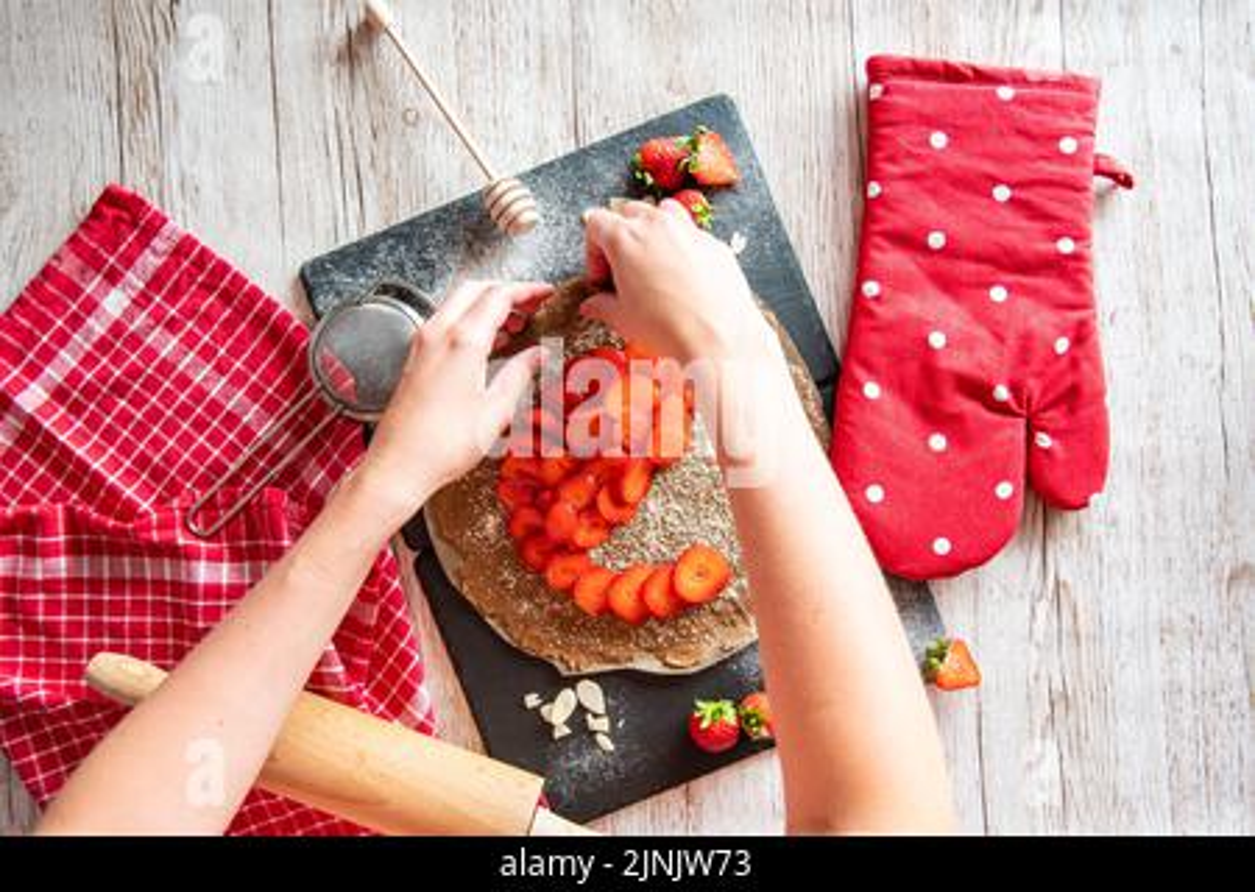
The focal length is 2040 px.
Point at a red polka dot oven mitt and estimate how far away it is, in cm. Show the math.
Pixel: (974, 313)
Edge pixels: (952, 575), (991, 68)
Size in pixels = √((991 − 952)² + (575 − 68)²) = 508 px
Real size ≈ 29.8 cm
Depth = focal length × real size ÷ size in pixels = 2040 × 29.8 ÷ 508 = 119.7 cm
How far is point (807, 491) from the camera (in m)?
0.96
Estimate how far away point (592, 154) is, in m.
1.21
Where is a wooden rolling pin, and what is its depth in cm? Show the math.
Pixel: (372, 770)
Edge pixels: (87, 675), (589, 832)
Size in pixels = √((589 − 87)² + (832 − 675)²) = 526 px
Real size ≈ 27.6 cm
Depth = focal length × real size ÷ size in pixels = 2040 × 27.6 ÷ 526 = 107.0 cm
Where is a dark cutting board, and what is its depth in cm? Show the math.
Pixel: (559, 257)
Edge pixels: (575, 151), (609, 809)
Size in pixels = √((609 − 575)² + (809 − 151)²) = 659 px
Real size ≈ 38.9 cm
Depth = focal length × real size ÷ size in pixels = 2040 × 38.9 ÷ 659 = 120.4 cm
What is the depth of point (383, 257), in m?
1.21
